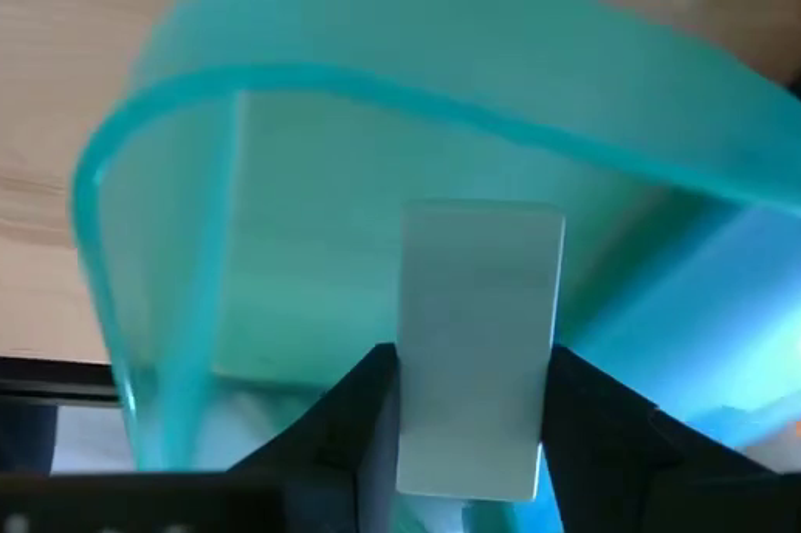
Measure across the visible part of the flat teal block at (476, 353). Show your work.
True span ≈ 5.6 cm
Endpoints: (470, 498), (484, 202)
Span in the image = √((484 - 470)² + (498 - 202)²) = 296 px
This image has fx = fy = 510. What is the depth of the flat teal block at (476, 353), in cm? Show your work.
Depth = focal length × true span / span in the image = 510 × 5.6 / 296 = 9.6 cm
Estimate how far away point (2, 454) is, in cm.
20.1
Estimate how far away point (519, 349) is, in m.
0.089
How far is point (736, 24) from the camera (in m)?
0.113
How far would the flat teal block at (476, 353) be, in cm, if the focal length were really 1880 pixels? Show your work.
Depth = focal length × true span / span in the image = 1880 × 5.6 / 296 = 35.6 cm
